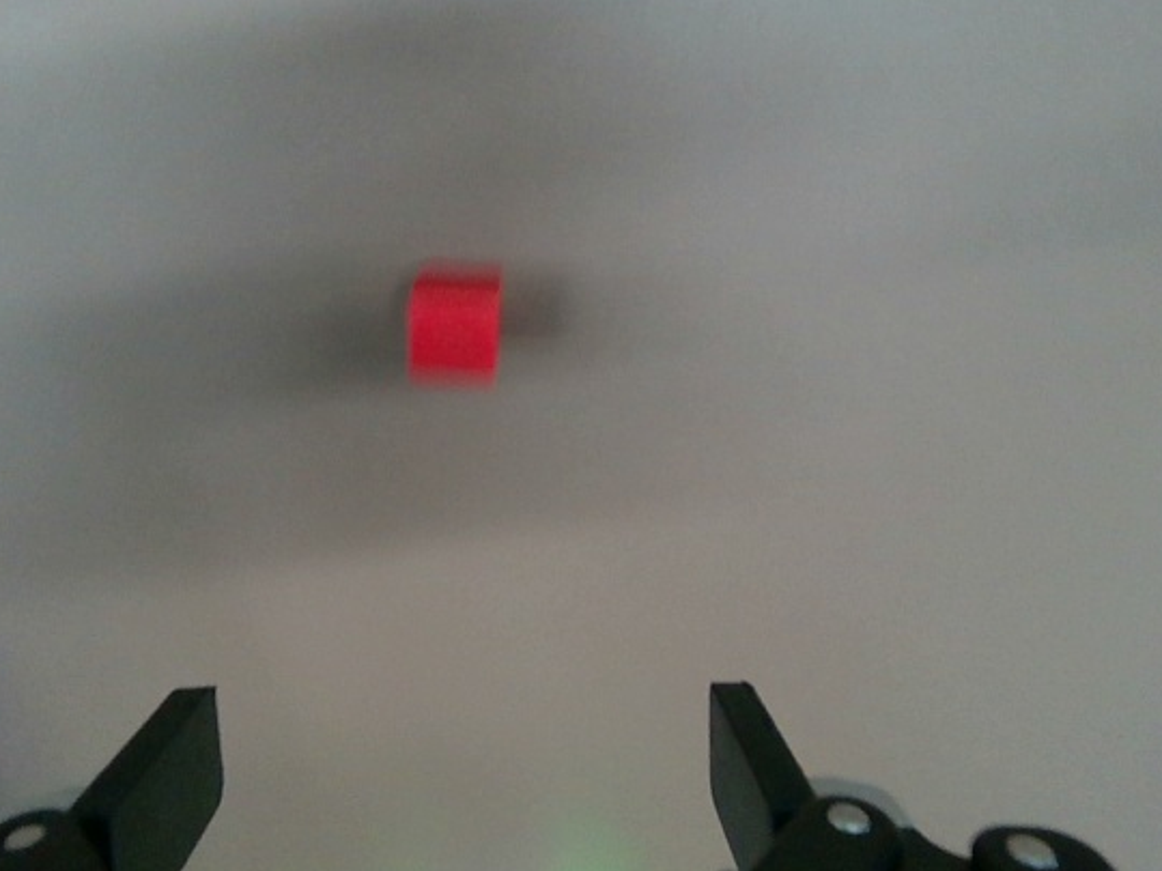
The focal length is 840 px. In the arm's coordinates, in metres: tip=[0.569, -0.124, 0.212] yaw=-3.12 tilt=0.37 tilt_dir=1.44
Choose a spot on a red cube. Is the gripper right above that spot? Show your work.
Red cube: at (455, 323)
Where the gripper would land: (519, 301)
Offset right in the image ≈ -0.024 m
Offset up in the image ≈ 0.005 m (measured parallel to the ground, though from here the point appears below the landing spot)
Image right, in the arm's axes = (cos(yaw), sin(yaw)) = (cos(-3.12), sin(-3.12)) = (-1.000, -0.022)
Image up, in the arm's axes = (-sin(yaw), cos(yaw)) = (0.022, -1.000)
Move = offset right * image right + offset up * image up = -0.024 * (-1.000, -0.022) + 0.005 * (0.022, -1.000) = (0.024, -0.004) m
Target = tip + move = (0.569, -0.124) + (0.024, -0.004) = (0.593, -0.128) m
Distance to move = sqrt(0.024^2 + (-0.004)^2) = 0.024 m
Lined up (within 0.02 m)? 0.024 >= 0.02, so no
